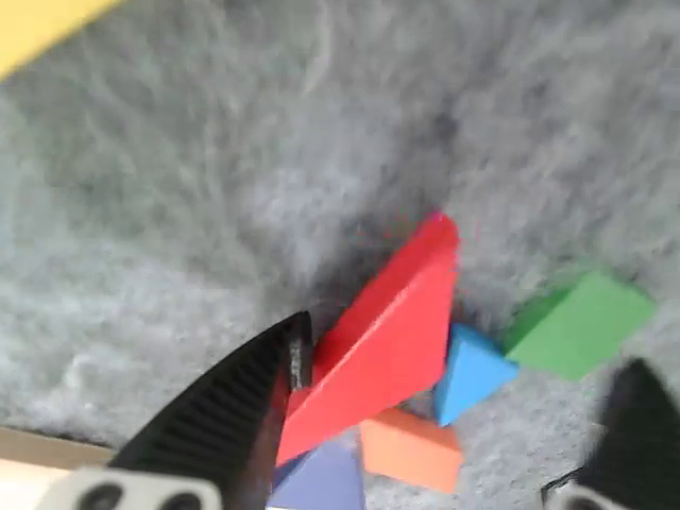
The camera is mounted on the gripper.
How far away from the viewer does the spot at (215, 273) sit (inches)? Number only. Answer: 4.6
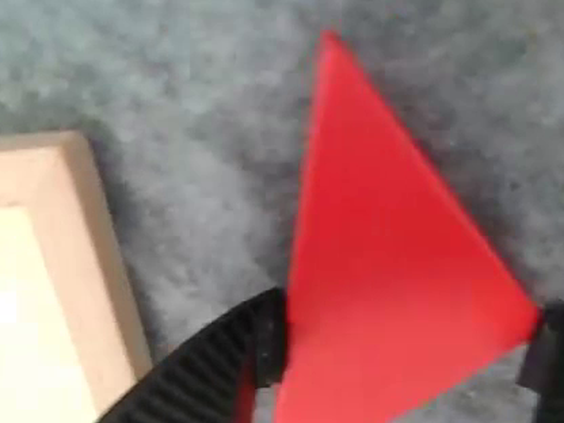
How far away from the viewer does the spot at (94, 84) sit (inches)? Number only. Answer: 4.2
